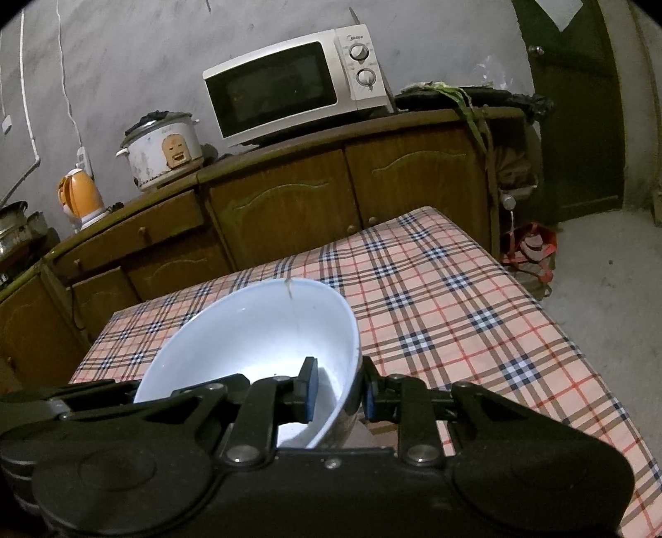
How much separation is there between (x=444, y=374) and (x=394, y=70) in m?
1.16

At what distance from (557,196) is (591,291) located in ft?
2.20

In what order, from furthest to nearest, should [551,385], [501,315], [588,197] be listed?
[588,197], [501,315], [551,385]

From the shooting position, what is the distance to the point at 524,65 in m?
0.91

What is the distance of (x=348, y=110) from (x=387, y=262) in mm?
443

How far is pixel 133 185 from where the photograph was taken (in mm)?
1154

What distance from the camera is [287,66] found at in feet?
2.11

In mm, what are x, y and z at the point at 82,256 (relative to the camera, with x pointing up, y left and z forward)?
(108, 866, 800)

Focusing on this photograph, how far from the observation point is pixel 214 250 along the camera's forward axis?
2.741ft

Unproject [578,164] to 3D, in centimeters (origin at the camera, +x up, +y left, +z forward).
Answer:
(68.5, -136.1, 119.5)

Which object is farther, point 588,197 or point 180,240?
point 588,197

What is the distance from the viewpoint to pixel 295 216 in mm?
788

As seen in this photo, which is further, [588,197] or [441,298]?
[588,197]

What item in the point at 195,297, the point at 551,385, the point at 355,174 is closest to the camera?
the point at 551,385

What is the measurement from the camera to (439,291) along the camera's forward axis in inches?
17.98

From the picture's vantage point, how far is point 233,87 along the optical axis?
669 millimetres

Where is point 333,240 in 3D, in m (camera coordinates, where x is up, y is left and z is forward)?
(0.127, -0.002, 0.820)

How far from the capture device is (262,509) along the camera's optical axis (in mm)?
41

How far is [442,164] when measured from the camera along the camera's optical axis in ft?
2.35

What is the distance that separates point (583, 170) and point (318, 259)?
5.472 feet

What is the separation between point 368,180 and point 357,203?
0.219 feet

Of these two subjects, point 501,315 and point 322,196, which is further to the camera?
point 322,196

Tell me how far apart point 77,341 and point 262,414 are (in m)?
1.36
